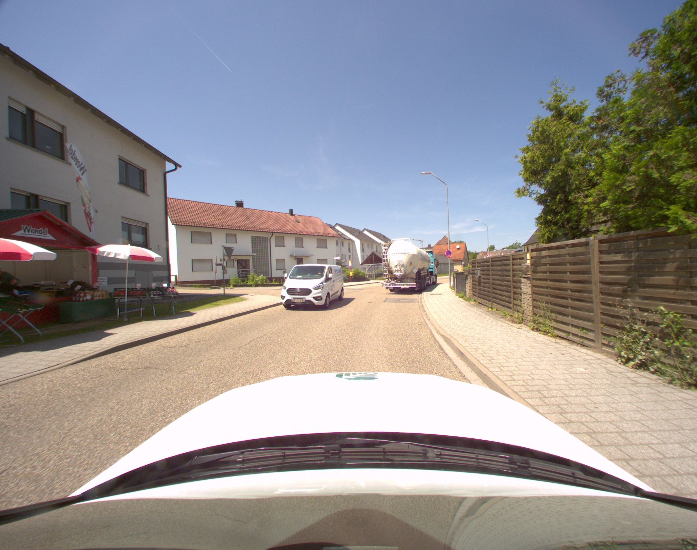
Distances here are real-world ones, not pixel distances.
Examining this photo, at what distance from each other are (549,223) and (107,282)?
14966mm

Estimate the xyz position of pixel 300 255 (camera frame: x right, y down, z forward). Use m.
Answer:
(-6.53, -2.16, 32.13)

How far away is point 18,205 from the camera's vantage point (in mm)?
8471

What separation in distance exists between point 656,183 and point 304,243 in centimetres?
3252

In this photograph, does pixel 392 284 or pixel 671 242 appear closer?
pixel 671 242

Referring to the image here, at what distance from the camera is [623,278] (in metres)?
3.69

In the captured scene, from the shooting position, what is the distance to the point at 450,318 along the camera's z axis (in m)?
8.10

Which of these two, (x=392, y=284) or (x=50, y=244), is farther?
(x=392, y=284)

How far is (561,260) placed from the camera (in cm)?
494

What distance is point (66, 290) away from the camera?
24.5ft

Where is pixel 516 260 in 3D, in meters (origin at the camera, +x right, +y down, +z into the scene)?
(4.47, -0.34, 7.14)

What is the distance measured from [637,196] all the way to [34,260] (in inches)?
396

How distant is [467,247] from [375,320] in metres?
78.0

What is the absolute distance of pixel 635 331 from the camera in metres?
3.53

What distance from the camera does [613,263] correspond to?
12.7 ft

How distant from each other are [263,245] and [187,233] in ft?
25.0

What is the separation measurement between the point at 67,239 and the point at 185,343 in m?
5.74

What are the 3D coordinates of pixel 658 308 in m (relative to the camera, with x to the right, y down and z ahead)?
(3.72, 0.43, 3.18)

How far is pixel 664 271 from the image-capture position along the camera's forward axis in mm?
3192

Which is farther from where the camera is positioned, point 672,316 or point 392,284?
point 392,284

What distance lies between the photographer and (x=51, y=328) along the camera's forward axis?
6.59 metres

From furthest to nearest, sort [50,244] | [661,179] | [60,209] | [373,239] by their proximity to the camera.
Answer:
[373,239] > [60,209] > [50,244] > [661,179]

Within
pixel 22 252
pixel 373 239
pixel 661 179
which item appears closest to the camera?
pixel 661 179
